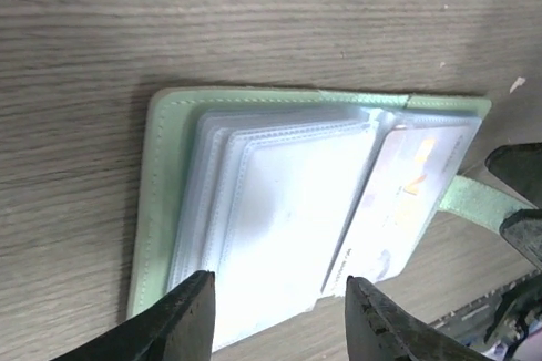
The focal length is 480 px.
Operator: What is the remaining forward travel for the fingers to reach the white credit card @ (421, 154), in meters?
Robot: about 0.07 meters
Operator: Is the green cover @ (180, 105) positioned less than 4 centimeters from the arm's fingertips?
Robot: no
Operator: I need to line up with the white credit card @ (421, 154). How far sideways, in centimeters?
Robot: right: 6 centimeters
